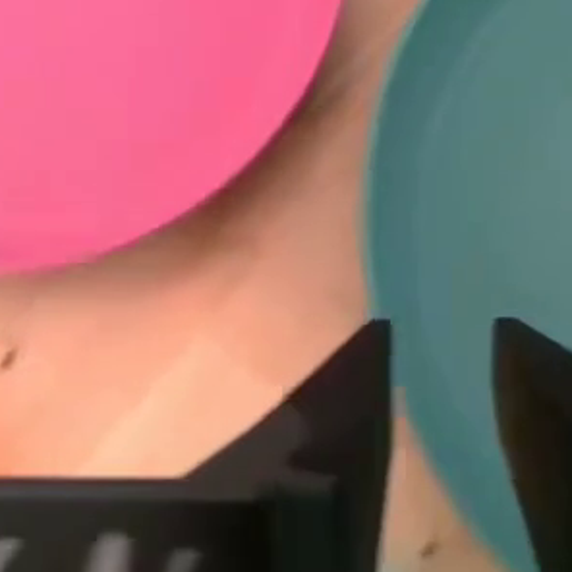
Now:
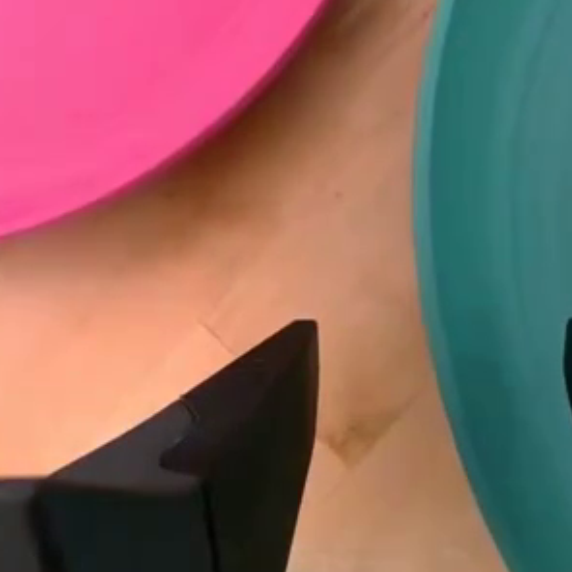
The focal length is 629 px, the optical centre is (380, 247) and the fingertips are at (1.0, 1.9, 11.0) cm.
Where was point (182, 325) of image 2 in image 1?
[192, 331]
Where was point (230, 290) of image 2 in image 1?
[226, 305]
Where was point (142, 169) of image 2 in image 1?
[172, 213]
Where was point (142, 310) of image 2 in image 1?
[162, 319]
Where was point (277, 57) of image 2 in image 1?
[272, 131]
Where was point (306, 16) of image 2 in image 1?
[287, 107]
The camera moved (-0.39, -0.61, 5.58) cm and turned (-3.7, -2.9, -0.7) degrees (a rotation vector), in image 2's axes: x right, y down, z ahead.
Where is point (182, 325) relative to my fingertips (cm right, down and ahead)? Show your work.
Match in image 1: (192, 331)
Lens distortion: small
With the camera's turn undone = (192, 331) rotated by (3.7, 2.9, 0.7) degrees = (227, 287)
Disparity in x = 227 − 182 = 45 px
Pixels from centre = 227 − 380 = -153 px
Depth = (focal length × move right − pixels from centre × move ahead) ÷ disparity = (629 × (-0.39) − (-153) × 5.58) ÷ 45 = (-245.31 − (-853.74)) ÷ 45 = 608.43 ÷ 45 = 13.5 cm
Right of the camera = (x − centre x) × depth ÷ focal length = (182 − 380) × 13.5 ÷ 629 = -4.2 cm
Down from the camera = (y − centre y) × depth ÷ focal length = (325 − 247) × 13.5 ÷ 629 = 1.7 cm
From the fingertips = (right, down, depth) − fingertips = (-4.2, 1.7, 13.5) − (1.0, 1.9, 11.0) = (-5.2, -0.2, 2.5) cm
Would the fingertips close on that exact spot? no
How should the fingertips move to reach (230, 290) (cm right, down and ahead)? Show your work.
Match in image 1: (226, 305)
Lens distortion: small
With the camera's turn undone = (226, 305) rotated by (3.7, 2.9, 0.7) degrees = (259, 262)
Disparity in x = 259 − 230 = 29 px
Pixels from centre = 259 − 380 = -121 px
Depth = (focal length × move right − pixels from centre × move ahead) ÷ disparity = (629 × (-0.39) − (-121) × 5.58) ÷ 29 = (-245.31 − (-675.18)) ÷ 29 = 429.87 ÷ 29 = 14.8 cm
Right of the camera = (x − centre x) × depth ÷ focal length = (230 − 380) × 14.8 ÷ 629 = -3.5 cm
Down from the camera = (y − centre y) × depth ÷ focal length = (290 − 247) × 14.8 ÷ 629 = 1.0 cm
From the fingertips = (right, down, depth) − fingertips = (-3.5, 1.0, 14.8) − (1.0, 1.9, 11.0) = (-4.5, -0.9, 3.8) cm
Would the fingertips close on that exact spot? no
